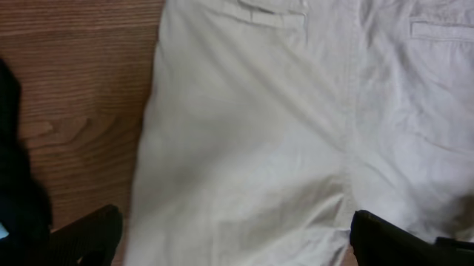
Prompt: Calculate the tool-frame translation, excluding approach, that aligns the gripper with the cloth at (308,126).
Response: 0.088m right, 0.053m down.

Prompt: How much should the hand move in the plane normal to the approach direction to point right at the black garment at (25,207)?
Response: 0.214m left, 0.101m down.

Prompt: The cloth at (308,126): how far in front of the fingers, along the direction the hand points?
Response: 0.205m.

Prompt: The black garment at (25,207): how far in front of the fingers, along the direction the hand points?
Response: 0.111m.

